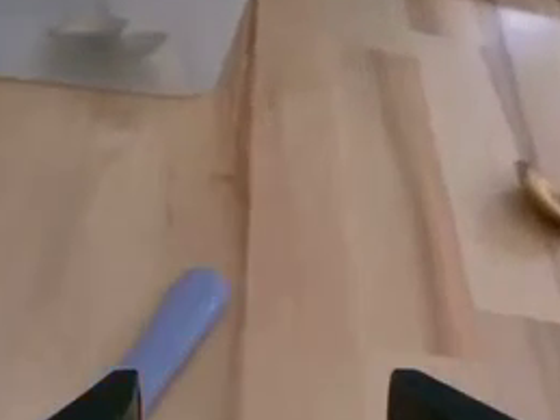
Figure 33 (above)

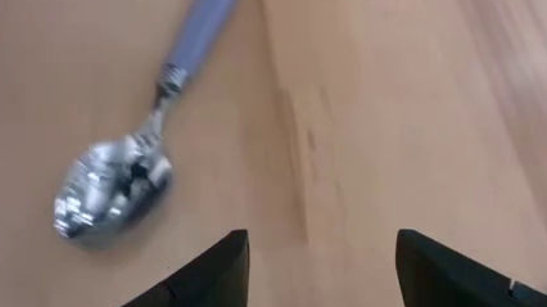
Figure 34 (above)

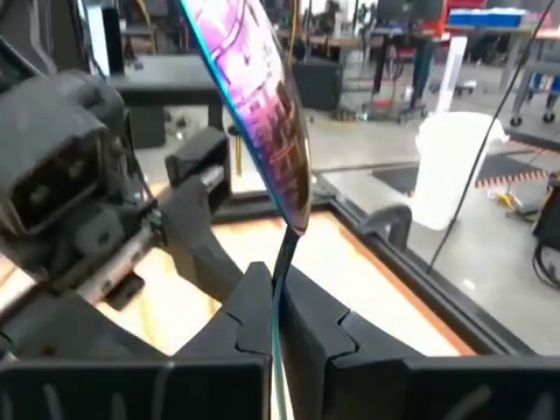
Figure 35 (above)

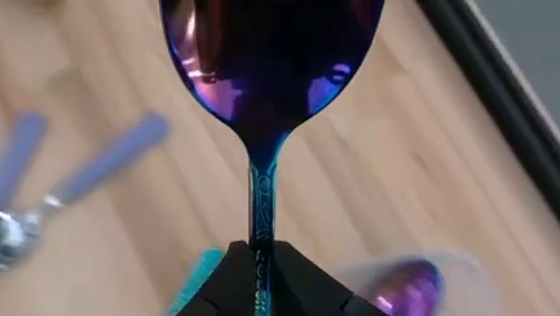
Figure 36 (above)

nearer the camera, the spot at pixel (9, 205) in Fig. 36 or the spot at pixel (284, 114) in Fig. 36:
the spot at pixel (284, 114) in Fig. 36
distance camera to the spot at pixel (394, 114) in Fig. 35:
443 cm
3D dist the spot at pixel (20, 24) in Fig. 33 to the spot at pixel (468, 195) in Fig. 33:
21 cm
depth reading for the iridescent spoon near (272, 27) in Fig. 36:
9 cm
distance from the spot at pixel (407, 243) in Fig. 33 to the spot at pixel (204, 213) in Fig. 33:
9 cm
